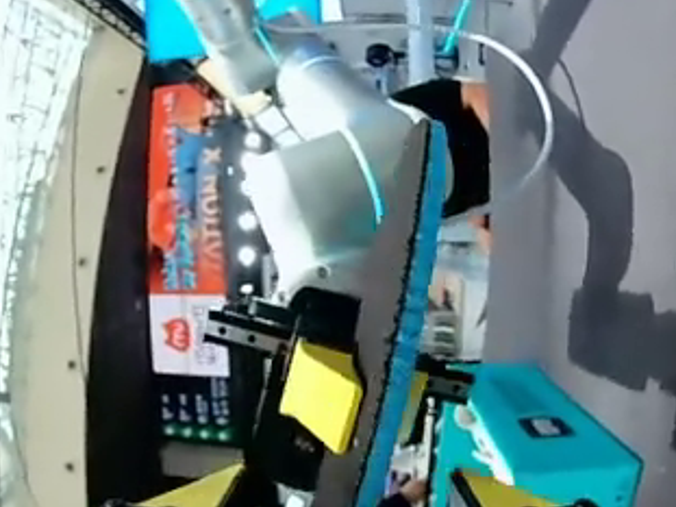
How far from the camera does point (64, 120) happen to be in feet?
16.848

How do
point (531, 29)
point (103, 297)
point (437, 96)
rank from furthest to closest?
point (103, 297)
point (437, 96)
point (531, 29)

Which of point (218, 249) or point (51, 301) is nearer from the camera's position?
point (51, 301)

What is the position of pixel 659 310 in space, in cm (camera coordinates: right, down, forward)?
(29.4, 4.5, 34.4)

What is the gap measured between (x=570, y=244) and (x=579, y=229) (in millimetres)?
32

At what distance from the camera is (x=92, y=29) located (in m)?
5.060

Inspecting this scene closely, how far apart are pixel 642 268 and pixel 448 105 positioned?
1.125 m

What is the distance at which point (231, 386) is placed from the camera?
6.302m

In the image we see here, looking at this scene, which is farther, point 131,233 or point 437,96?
point 131,233

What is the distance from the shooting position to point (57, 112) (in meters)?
5.011

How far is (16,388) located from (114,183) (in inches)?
119.07

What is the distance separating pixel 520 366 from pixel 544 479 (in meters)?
0.359

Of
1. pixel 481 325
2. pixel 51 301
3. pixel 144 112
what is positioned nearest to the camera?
pixel 481 325

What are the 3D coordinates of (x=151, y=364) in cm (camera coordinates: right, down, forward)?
(-276.7, 158.2, 624.1)

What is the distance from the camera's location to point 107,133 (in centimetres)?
538.7

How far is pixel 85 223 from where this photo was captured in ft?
17.233

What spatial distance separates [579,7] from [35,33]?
5833mm

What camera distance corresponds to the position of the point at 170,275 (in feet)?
20.454

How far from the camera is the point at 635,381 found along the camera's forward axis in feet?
1.222

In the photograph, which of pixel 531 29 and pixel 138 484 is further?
pixel 138 484

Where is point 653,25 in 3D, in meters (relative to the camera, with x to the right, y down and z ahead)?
(0.294, -0.227, 0.323)

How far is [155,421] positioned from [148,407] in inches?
9.94

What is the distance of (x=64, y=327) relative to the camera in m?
5.010
